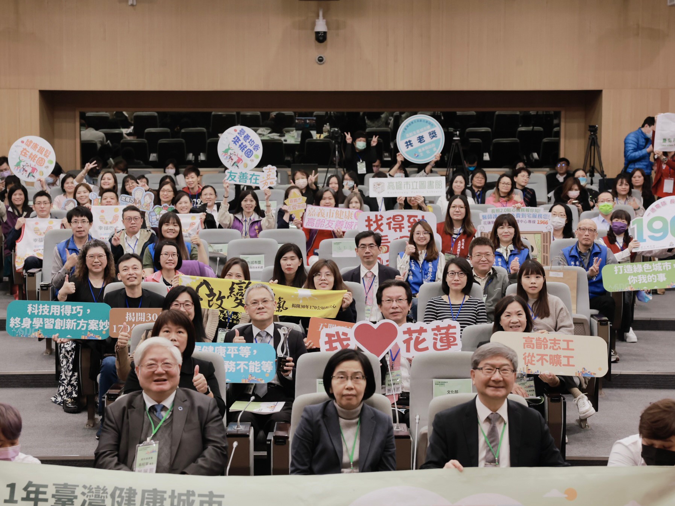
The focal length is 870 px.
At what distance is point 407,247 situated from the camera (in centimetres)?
647

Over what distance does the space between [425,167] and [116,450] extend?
24.9 ft

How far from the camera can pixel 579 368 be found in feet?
14.0

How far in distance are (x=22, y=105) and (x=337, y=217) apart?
5826mm

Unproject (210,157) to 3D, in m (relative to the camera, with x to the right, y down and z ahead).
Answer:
(-1.79, -1.35, 12.31)

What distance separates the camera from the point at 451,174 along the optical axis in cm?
1150

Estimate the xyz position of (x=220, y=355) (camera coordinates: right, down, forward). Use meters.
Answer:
(-0.58, 0.51, 4.30)

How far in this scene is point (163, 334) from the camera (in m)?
4.00

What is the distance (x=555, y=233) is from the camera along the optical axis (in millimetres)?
7660

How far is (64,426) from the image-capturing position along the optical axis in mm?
5341

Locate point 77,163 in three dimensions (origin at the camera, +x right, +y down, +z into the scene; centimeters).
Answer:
(-363, -125, 1209)

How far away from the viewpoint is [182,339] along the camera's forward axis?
403cm

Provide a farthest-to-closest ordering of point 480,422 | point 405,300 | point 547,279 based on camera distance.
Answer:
point 547,279 → point 405,300 → point 480,422

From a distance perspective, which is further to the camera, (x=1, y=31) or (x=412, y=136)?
(x=1, y=31)

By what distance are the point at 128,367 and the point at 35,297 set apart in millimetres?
2589

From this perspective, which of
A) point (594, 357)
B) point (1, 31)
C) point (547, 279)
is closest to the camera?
point (594, 357)

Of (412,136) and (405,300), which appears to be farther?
(412,136)

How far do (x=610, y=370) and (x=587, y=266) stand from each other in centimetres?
90

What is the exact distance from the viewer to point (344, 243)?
23.7ft

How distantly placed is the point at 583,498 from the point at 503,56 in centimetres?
938

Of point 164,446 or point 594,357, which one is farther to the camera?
point 594,357

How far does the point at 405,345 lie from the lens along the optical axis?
463 cm

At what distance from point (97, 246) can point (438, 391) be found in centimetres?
258
